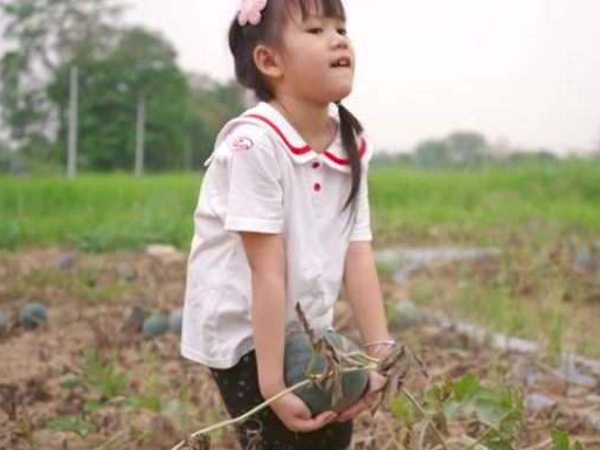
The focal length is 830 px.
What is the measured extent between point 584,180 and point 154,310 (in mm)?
7332

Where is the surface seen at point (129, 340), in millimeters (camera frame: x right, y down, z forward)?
(-751, 510, 3714)

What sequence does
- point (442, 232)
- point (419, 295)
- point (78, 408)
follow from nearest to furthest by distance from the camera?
point (78, 408), point (419, 295), point (442, 232)

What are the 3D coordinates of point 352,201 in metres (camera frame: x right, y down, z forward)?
(0.12, -0.05, 1.89)

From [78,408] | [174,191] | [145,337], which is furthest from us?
[174,191]

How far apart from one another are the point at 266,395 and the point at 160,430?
70 cm

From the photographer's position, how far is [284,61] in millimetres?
1751

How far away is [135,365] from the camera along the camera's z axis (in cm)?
341

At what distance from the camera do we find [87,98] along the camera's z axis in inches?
1068

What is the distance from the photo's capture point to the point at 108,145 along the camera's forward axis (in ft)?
92.9

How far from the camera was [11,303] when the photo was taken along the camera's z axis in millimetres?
4460

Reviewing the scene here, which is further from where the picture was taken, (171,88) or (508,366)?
(171,88)

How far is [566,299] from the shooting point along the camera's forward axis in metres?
4.57

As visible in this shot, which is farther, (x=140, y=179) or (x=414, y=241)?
(x=140, y=179)

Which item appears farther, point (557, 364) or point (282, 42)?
point (557, 364)

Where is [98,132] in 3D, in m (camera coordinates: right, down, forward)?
(-6.68, -3.07, 28.07)

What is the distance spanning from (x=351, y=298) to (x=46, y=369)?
1843mm

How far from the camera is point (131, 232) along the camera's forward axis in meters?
6.81

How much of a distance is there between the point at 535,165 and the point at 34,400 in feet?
31.1

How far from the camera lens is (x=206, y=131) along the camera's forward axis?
3701 cm

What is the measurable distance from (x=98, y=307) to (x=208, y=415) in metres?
1.85

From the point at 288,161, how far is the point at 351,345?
0.40 meters

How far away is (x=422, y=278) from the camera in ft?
17.1
